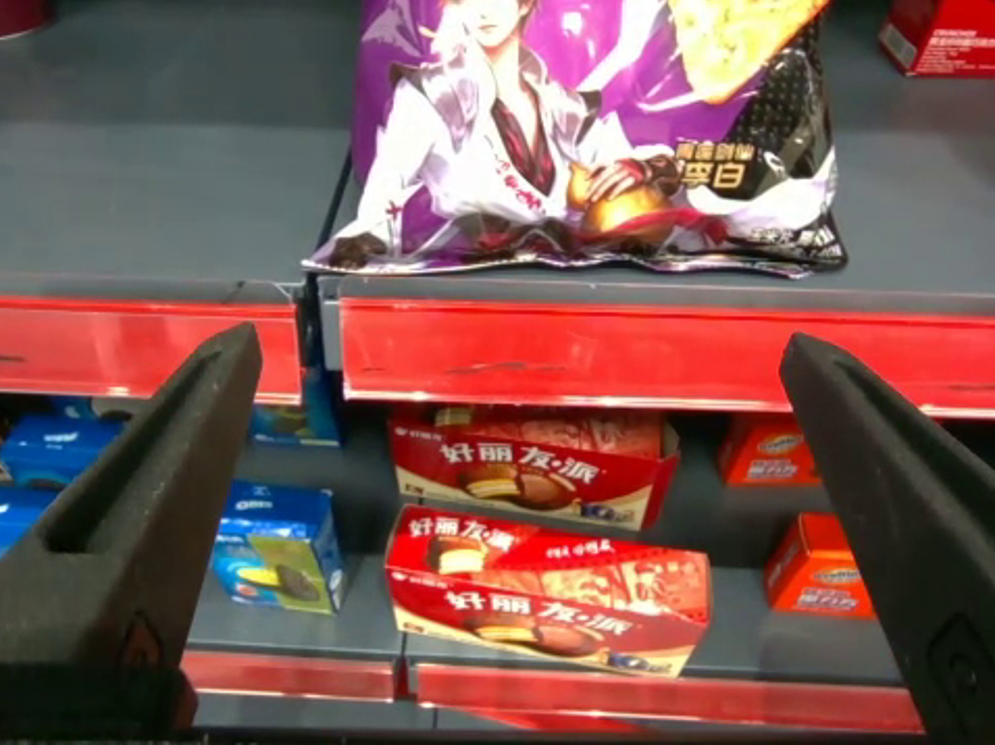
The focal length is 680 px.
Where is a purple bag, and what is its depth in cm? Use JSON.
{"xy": [590, 132], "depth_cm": 20.7}
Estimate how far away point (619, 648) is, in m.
0.50
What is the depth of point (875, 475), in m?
0.09
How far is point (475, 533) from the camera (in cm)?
49.3
